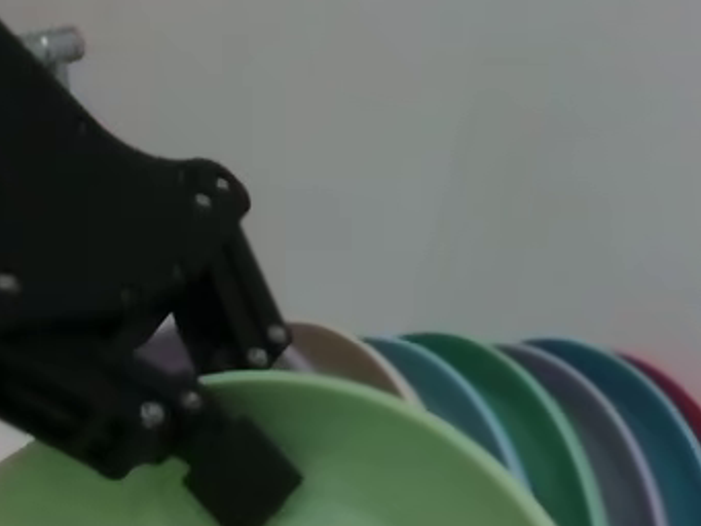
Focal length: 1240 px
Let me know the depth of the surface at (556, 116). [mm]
625 mm.
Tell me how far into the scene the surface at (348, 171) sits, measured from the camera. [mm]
754 mm.
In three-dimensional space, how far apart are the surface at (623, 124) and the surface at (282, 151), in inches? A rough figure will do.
11 in.
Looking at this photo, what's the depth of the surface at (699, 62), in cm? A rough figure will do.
55 cm.
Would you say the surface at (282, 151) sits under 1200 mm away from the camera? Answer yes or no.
Yes.
